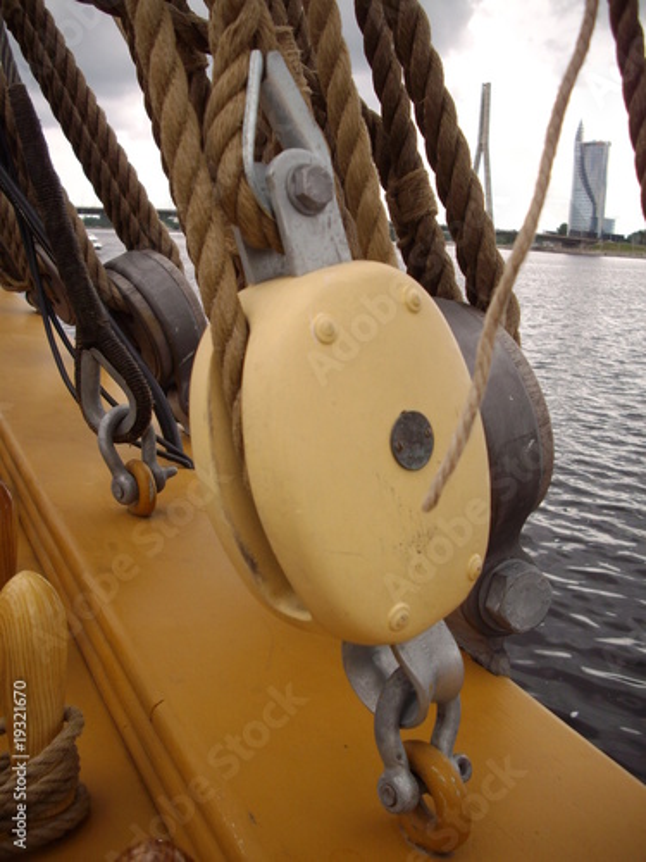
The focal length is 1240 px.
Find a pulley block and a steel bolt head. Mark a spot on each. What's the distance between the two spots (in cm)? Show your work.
Pulley block: at (347, 455), depth ≈ 57.9 cm
Steel bolt head: at (517, 597), depth ≈ 76.6 cm
Gap in the image plane ≈ 14.1 cm
Depth gap = 76.6 − 57.9 = 18.7 cm
Distance = √(gap in the image plane² + depth gap²) = √(14.1² + 18.7²) = 23.4 cm
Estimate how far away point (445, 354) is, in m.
0.62
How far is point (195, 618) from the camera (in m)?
0.88
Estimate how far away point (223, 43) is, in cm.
60.3
